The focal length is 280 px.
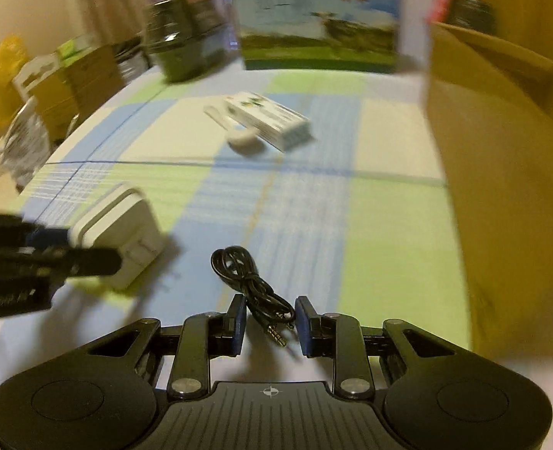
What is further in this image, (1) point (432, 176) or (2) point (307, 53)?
(2) point (307, 53)

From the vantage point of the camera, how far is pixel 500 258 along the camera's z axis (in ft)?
0.402

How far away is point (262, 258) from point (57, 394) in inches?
6.77

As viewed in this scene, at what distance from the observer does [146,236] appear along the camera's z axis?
191 millimetres

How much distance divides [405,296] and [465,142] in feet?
0.427

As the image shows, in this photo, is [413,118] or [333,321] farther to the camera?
[413,118]

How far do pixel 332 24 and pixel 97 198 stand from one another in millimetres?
429

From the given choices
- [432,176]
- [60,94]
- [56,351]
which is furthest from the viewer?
[60,94]

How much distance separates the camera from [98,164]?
1.085 ft

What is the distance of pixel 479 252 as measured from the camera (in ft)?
0.502

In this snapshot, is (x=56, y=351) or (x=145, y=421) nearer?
(x=145, y=421)

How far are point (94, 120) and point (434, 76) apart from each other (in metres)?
0.556

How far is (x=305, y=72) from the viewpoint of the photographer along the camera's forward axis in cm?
44.4

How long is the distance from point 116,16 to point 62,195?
1681 millimetres

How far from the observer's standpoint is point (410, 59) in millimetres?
485

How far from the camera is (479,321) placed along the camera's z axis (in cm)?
13.5

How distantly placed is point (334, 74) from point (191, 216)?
353 mm

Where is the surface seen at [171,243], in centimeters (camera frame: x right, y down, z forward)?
(-8.6, 1.5, 22.6)

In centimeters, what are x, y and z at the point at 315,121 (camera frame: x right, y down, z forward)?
(4.8, -12.5, 32.9)

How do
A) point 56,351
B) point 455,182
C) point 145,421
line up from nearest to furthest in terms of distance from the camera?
1. point 145,421
2. point 56,351
3. point 455,182

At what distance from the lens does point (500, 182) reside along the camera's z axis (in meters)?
0.128

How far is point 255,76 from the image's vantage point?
45.3 centimetres

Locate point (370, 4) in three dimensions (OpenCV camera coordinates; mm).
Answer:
(148, -344, 335)
